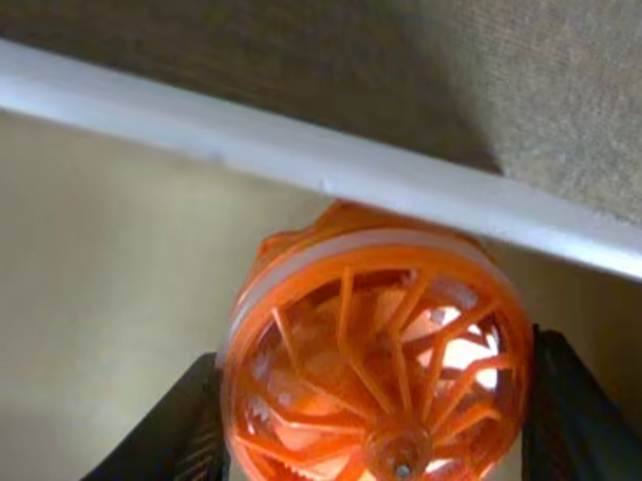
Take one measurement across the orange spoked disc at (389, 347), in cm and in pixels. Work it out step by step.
Physical span ~ 4.7 cm
Opposite edges: (226, 347), (530, 347)
Span in pixels = 530 - 226 = 304 px
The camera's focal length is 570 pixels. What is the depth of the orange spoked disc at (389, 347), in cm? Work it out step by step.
Distance = focal length * physical span / span in pixels = 570 * 4.7 / 304 = 8.8 cm
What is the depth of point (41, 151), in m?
0.147
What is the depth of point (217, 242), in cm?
15.6
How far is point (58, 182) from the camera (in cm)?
14.9
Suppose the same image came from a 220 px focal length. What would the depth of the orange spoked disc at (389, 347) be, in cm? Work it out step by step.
Distance = focal length * physical span / span in pixels = 220 * 4.7 / 304 = 3.4 cm
